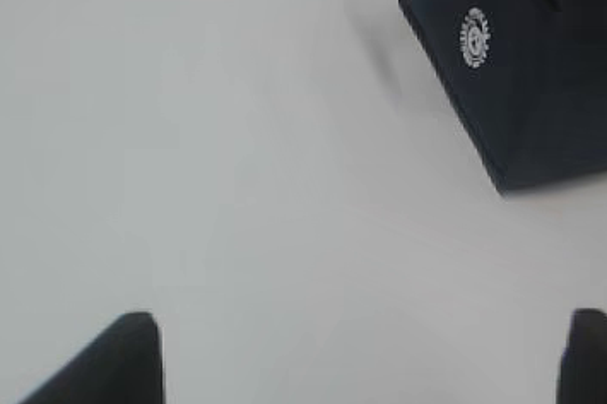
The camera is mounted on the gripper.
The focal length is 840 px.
from the fingertips, is the small round white logo under 40 centimetres away yes
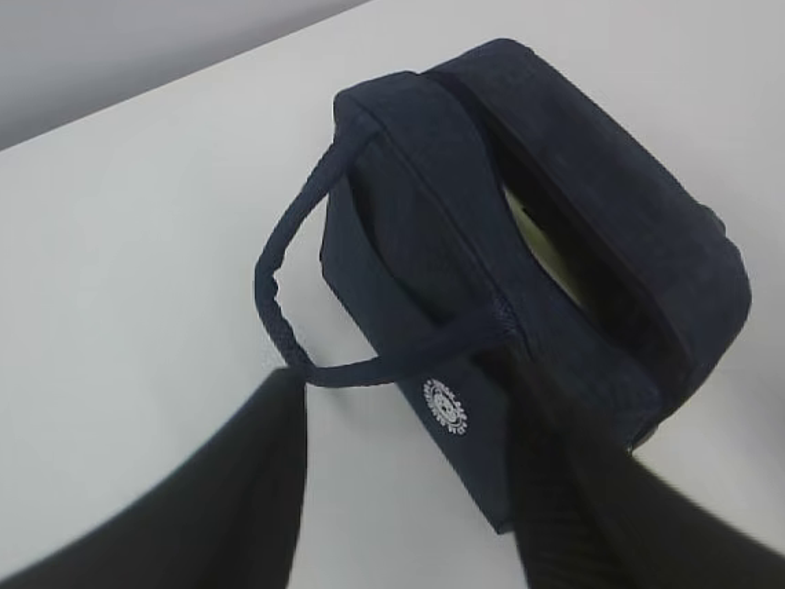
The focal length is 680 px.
from the fingertips, is the small round white logo under 20 centimetres away no
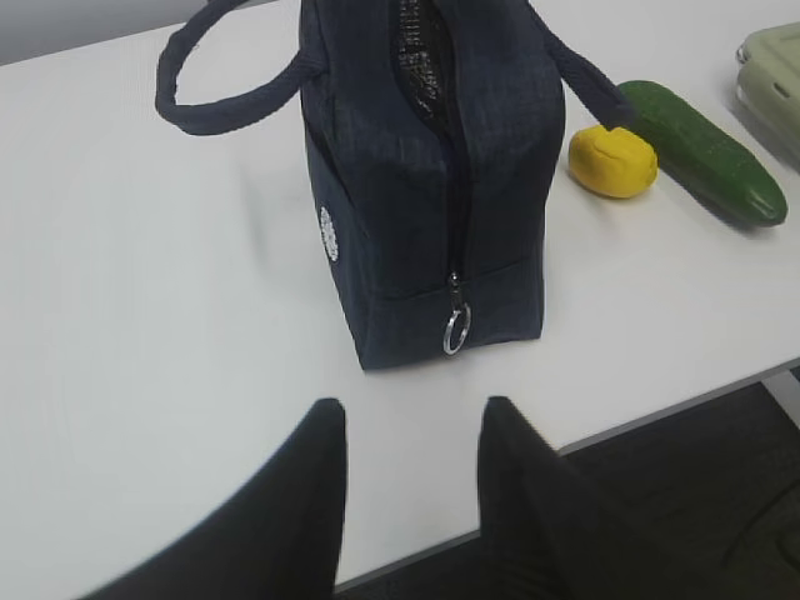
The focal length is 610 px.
from the fingertips, is the handle strap @ (226, 115) under 40 centimetres away yes
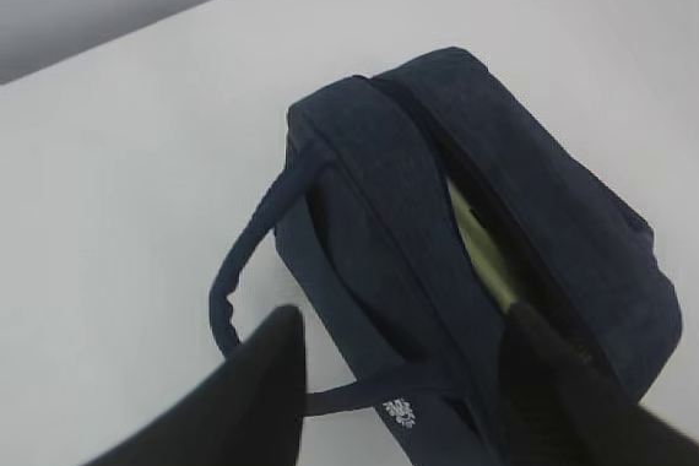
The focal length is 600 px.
from the fingertips, is the lunch bag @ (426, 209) under 10 centimetres away no
